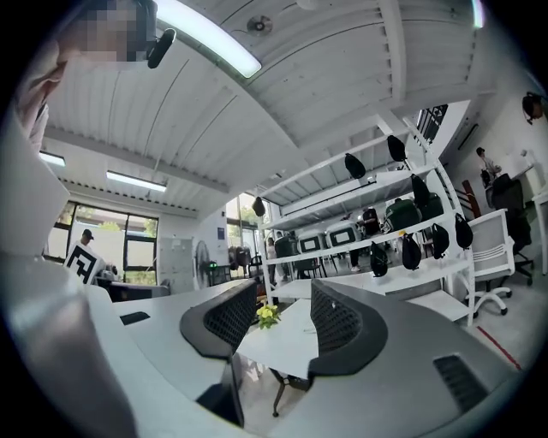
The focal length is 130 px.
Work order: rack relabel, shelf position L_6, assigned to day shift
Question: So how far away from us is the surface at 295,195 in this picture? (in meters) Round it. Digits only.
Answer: 1.9

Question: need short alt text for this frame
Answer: Fisheye view of a bright workshop-style office with a white rack hung with black items and gripper jaws in the foreground.

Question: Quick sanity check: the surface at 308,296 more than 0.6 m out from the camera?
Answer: Yes.

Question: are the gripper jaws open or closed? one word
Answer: Open

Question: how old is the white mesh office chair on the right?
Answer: The photo can't show the chair's age, so I can't tell.

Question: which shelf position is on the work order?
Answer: The shelf position is L_6.

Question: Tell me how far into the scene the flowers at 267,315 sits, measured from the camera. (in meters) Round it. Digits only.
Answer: 0.5

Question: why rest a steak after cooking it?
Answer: Resting lets the juices settle back through the meat so less runs out when you cut it.

